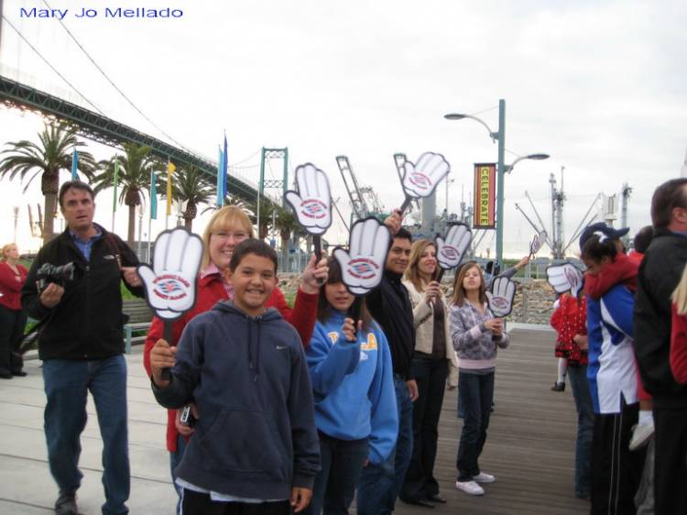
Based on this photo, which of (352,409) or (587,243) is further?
(587,243)

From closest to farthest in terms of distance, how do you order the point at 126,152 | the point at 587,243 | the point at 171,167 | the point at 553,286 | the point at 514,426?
the point at 587,243, the point at 553,286, the point at 514,426, the point at 171,167, the point at 126,152

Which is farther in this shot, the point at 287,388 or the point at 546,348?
the point at 546,348

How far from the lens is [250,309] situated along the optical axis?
2.34m

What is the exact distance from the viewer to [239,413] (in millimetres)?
2191

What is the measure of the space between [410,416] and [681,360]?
1.69 meters

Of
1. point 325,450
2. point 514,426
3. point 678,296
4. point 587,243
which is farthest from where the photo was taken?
point 514,426

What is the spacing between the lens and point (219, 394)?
7.24ft

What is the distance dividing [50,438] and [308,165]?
2017 millimetres

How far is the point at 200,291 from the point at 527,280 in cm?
2663

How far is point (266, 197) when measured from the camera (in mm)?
72562

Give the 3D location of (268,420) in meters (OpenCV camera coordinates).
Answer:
(-0.25, 0.54, 2.23)

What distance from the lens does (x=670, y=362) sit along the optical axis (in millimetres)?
2461

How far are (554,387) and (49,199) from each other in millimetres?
29008

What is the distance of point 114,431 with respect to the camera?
349cm

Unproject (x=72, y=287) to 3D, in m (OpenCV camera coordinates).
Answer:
(-1.40, 0.15, 3.48)

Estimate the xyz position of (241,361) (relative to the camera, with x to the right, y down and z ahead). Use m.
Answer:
(-0.34, 0.34, 2.23)

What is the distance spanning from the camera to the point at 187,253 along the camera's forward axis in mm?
2188

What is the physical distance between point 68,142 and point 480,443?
31923 mm

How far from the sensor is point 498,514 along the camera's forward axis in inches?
167

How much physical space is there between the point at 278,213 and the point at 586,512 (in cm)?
5913

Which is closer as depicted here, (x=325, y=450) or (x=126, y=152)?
(x=325, y=450)

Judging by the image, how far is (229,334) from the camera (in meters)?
2.27
